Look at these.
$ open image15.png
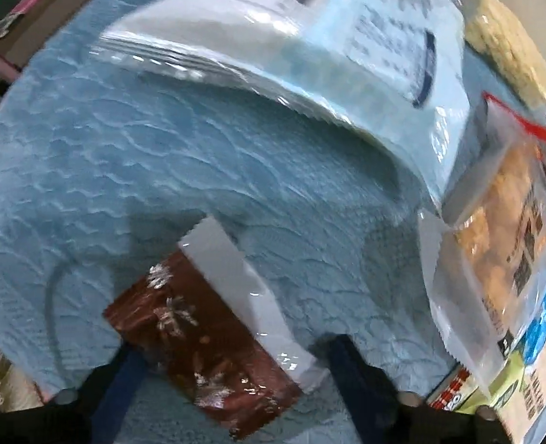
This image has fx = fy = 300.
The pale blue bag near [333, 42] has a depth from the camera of 3 in.
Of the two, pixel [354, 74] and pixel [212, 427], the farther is pixel [212, 427].
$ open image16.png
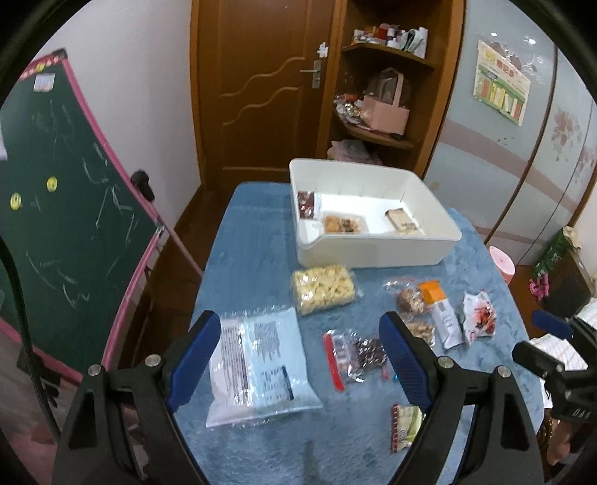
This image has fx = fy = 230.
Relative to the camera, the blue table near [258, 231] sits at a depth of 17 in.
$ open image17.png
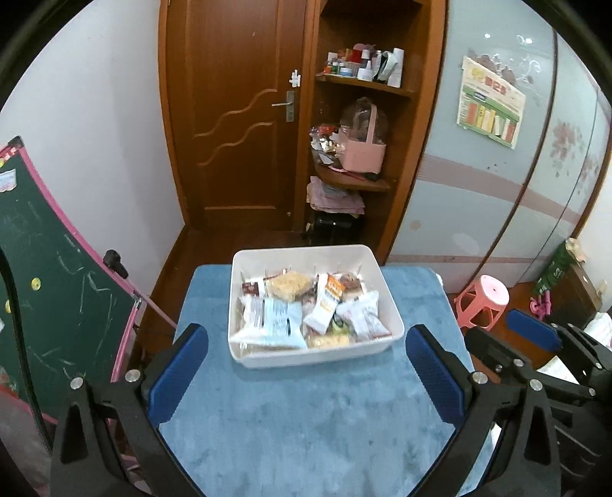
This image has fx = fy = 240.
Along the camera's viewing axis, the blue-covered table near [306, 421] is 13 in out.
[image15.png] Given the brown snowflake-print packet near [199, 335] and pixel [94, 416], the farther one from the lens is the brown snowflake-print packet near [199, 335].
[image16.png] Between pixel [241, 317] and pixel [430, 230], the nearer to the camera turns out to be pixel [241, 317].
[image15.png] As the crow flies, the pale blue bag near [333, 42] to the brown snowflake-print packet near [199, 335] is 4 in.
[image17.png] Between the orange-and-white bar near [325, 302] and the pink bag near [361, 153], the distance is 28 in.
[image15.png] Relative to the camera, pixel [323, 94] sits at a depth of 3 in.
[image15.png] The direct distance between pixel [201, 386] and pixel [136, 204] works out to 3 in.
